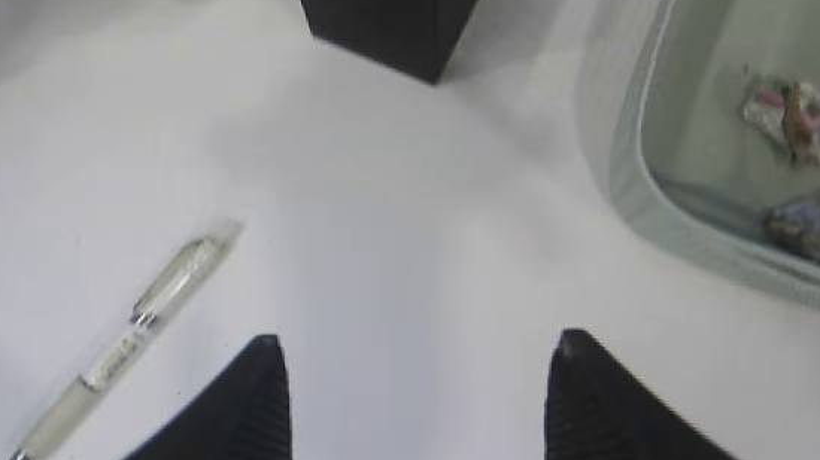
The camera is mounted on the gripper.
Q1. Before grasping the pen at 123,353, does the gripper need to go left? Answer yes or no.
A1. yes

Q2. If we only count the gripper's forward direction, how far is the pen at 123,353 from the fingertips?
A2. approx. 177 millimeters

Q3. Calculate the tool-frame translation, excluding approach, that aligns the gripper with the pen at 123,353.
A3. 128 millimeters left; 127 millimeters down

